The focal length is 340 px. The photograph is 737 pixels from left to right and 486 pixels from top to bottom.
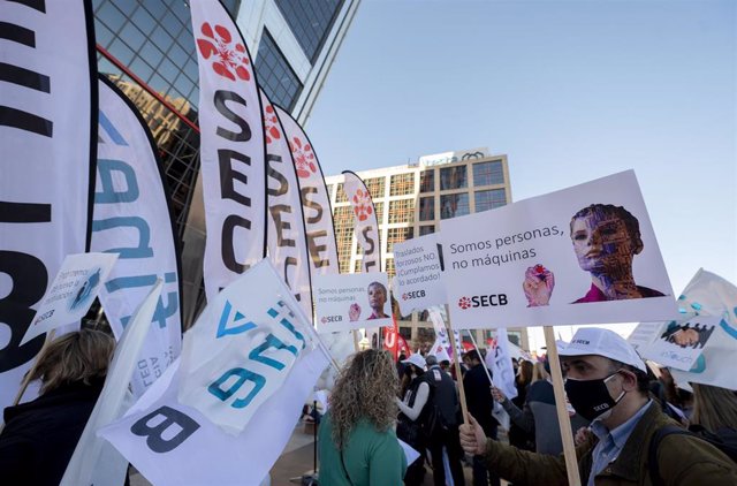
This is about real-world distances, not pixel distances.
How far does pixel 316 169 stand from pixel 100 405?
22.1ft

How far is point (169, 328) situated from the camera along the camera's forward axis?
11.2 ft

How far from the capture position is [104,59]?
33.9 ft

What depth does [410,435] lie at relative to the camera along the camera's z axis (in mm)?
4656

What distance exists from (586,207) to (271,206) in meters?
5.01

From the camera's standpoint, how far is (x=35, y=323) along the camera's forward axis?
206 centimetres

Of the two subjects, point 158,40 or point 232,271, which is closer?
point 232,271

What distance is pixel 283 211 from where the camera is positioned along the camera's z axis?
5969mm

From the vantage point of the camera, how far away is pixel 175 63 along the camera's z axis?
1378 cm

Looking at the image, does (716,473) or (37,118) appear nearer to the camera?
(716,473)

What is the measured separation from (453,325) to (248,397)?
149 centimetres

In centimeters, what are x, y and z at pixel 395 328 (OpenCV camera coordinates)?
(85, 270, 1076)

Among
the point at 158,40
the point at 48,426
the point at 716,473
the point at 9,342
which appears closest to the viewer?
the point at 716,473

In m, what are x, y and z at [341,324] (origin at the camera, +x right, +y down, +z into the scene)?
(-0.39, 1.16, 4.90)

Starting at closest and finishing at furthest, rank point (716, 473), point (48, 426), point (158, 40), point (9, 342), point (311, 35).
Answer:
1. point (716, 473)
2. point (48, 426)
3. point (9, 342)
4. point (158, 40)
5. point (311, 35)

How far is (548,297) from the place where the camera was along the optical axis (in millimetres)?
1912

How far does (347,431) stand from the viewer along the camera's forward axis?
211cm

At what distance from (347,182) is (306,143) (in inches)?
78.6

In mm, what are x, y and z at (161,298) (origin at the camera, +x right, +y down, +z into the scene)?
(-2090, 565, 3451)

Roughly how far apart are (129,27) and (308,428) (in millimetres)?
13998

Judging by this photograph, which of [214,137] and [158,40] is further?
[158,40]

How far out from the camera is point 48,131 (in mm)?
2633

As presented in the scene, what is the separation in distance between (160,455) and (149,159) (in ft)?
10.6
